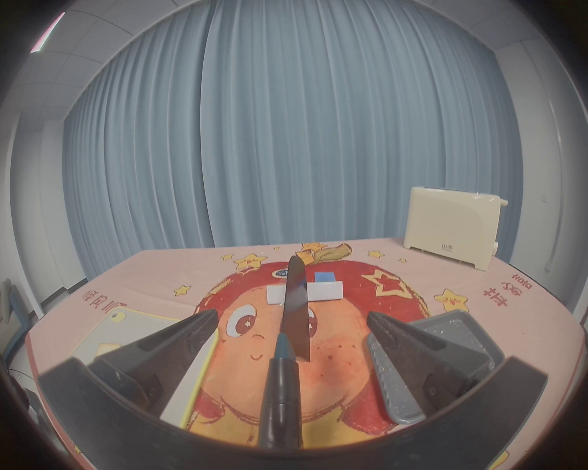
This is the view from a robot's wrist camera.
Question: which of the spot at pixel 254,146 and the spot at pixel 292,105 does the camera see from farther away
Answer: The spot at pixel 254,146 is deeper.

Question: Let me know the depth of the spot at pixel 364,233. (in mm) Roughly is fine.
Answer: I'd say 954 mm.

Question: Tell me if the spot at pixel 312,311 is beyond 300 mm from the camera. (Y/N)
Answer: N

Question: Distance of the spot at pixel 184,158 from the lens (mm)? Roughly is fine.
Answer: 831 mm from the camera.

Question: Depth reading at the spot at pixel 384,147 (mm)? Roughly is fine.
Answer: Roughly 775 mm.

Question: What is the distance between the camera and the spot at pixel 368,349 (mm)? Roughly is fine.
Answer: Roughly 137 mm.

